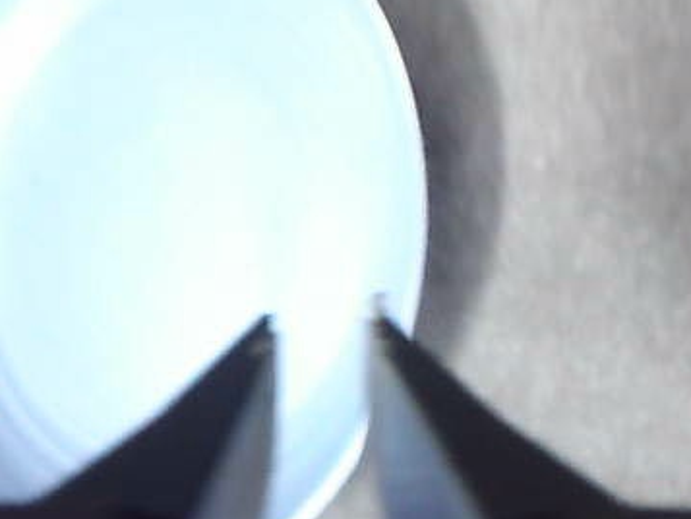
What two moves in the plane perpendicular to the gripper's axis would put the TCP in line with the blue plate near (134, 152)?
left 2.3 in, down 0.8 in

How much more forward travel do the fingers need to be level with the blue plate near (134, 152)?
5.8 in

